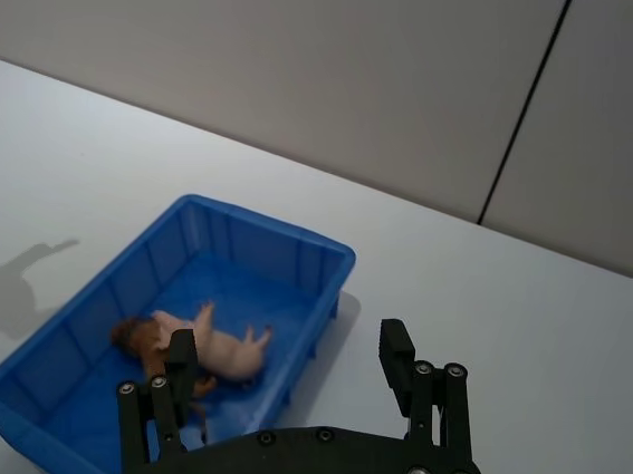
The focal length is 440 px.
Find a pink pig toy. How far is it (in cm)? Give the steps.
Location: (233, 359)
Endpoints: (153, 313), (262, 359)
Span in the image = √((262 - 153)² + (359 - 313)²) = 118 px
Actual span ≈ 9.0 cm
Depth = focal length · actual span / span in the image = 440 · 9.0 / 118 = 33.6 cm
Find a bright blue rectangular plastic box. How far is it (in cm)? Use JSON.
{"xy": [268, 271], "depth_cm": 42.8}
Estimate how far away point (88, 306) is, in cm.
33.8
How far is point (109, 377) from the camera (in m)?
0.355
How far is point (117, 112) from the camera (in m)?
0.679
